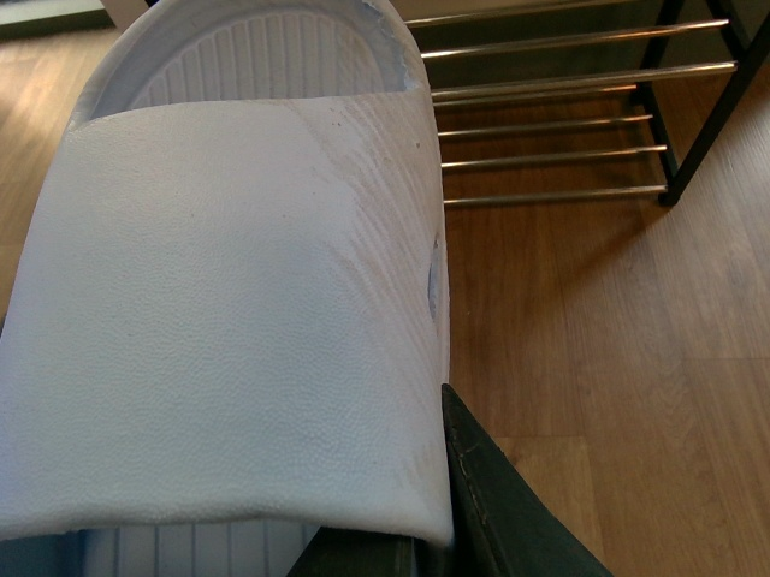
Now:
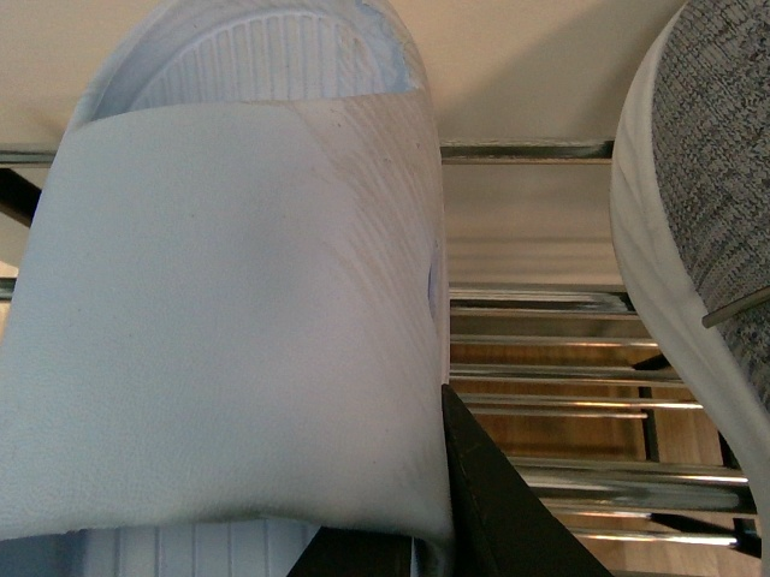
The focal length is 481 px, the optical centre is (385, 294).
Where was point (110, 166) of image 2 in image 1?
moved
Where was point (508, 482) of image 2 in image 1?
on the gripper
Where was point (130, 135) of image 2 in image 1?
moved
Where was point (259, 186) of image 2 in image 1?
moved
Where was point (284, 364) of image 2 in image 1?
moved
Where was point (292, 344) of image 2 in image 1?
moved
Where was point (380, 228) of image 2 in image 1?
moved
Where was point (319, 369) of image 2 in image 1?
moved
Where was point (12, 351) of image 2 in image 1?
moved
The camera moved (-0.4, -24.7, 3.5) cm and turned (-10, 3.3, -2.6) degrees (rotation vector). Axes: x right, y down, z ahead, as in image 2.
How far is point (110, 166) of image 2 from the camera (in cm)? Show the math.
Match in image 1: it moved, so can't triangulate
Depth by eye ≈ 8.3 cm
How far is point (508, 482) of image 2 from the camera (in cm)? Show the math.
Match in image 1: it moves with the camera, so can't triangulate
Depth by eye ≈ 6.9 cm
